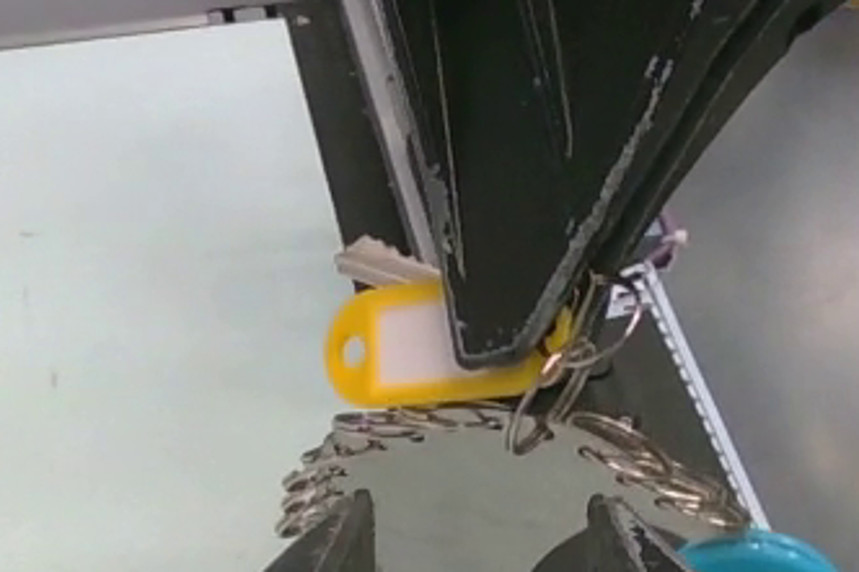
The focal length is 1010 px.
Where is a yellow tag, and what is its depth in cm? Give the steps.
Position in the image: (389, 355)
Opposite edges: (431, 280), (438, 401)
Size in pixels = sqrt((438 - 431)^2 + (401 - 280)^2) = 121 px
Actual size ≈ 2.2 cm
Distance = focal length * actual size / size in pixels = 1010 * 2.2 / 121 = 18.4 cm
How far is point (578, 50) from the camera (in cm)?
16.0
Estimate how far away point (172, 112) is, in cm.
63.7
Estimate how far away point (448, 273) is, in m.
0.167
